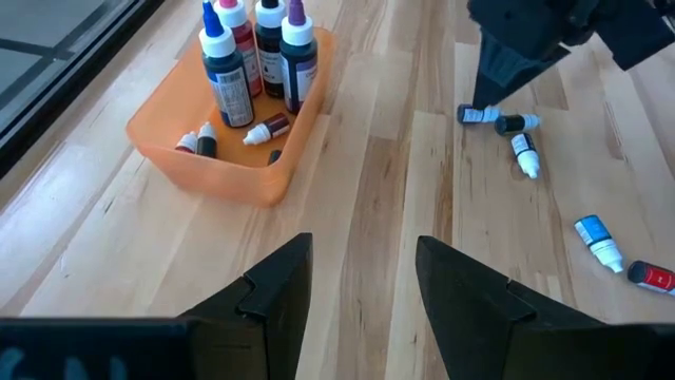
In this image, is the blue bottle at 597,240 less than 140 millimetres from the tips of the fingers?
no
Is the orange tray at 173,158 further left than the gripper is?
yes
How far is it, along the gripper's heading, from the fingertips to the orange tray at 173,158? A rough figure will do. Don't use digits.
one hundred sixty-one millimetres
